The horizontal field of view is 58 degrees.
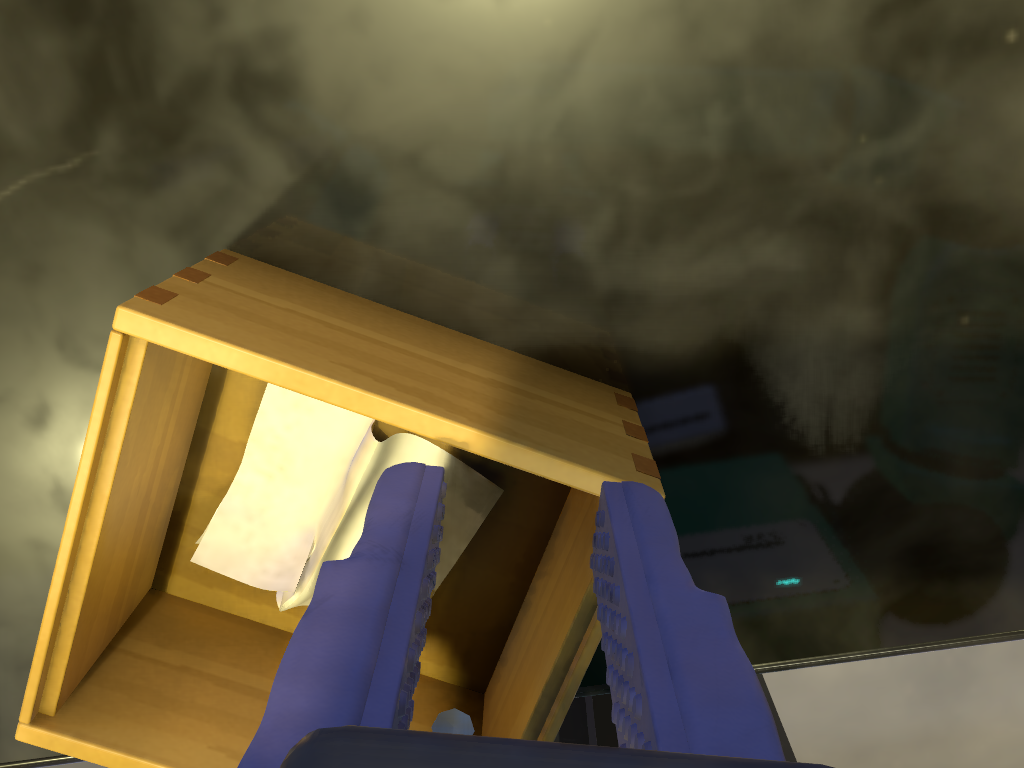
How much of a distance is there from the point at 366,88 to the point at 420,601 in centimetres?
17.5

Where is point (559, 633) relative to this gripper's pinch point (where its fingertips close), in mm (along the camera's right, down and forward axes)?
(11, 41, 71)

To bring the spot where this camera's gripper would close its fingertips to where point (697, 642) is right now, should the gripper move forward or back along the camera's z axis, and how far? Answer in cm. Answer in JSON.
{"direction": "back", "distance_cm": 5.1}

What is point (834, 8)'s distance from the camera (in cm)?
24.9

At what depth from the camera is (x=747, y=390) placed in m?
0.283

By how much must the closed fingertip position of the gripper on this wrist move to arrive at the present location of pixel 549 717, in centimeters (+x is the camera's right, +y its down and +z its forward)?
(0.8, 6.1, 6.8)

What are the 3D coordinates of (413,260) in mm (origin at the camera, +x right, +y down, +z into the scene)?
(-29, -36, 272)

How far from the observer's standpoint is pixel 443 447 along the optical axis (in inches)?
11.22

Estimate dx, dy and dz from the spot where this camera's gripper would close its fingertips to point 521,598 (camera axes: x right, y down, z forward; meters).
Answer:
(0.002, 0.046, 0.134)

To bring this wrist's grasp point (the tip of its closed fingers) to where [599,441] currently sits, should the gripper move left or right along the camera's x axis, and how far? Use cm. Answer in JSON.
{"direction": "right", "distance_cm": 2.1}

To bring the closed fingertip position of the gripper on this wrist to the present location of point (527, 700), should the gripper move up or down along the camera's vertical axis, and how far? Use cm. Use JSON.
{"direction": "down", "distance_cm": 6.1}

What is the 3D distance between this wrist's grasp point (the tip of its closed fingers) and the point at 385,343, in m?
0.090

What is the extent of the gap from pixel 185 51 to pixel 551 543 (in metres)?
0.179

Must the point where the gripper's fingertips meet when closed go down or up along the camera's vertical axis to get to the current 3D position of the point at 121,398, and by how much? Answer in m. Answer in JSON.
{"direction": "up", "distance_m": 0.020}

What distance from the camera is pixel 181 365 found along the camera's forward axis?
0.799 ft

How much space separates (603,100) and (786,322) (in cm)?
8.5

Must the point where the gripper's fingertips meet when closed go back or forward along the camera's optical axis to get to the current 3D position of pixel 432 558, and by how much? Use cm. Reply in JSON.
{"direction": "back", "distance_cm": 3.2}

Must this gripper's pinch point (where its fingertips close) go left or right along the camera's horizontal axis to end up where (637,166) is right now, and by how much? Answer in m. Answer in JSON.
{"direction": "right", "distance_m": 0.034}

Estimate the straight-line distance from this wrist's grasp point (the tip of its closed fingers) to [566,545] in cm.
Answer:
10.3

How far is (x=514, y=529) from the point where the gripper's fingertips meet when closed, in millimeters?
128
